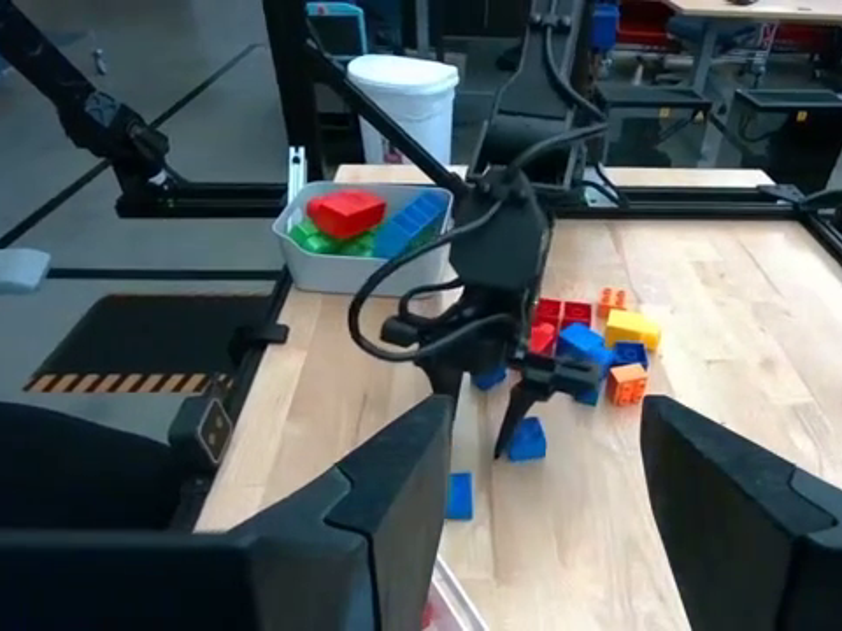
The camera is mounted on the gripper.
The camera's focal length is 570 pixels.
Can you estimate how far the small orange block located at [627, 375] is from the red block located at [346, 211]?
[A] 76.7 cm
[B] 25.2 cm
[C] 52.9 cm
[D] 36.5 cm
D
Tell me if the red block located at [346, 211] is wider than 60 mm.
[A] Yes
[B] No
A
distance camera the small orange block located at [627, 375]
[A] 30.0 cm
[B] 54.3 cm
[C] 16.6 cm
B
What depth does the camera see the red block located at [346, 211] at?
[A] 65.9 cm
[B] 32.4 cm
A
